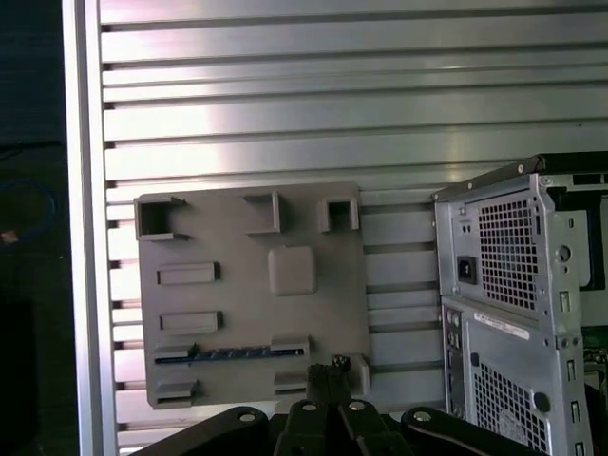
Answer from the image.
**does the grey tray near (332, 304) exceed 200 mm in distance from the camera
Format: JSON**
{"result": true}

**How far back from the lens is pixel (488, 208)? Answer in mm. Format: JSON**
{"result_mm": 298}

**What's the camera depth reading for pixel (412, 339)? Answer in mm. Format: JSON**
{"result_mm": 374}

**distance the grey tray near (332, 304) and pixel (46, 96)
Answer in mm. Format: JSON**
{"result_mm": 1303}

**Distance, pixel (488, 208) to pixel (412, 339)? Answer in mm. Format: JSON**
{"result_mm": 152}

**Estimate the camera's range to pixel (175, 254). Answer in mm. Format: JSON**
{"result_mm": 363}

**From the camera, how far is pixel (100, 382)? Answer in mm. Format: JSON**
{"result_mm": 365}

**what is distance of pixel (46, 96) to the camera
Answer in mm. Format: JSON**
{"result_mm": 1203}

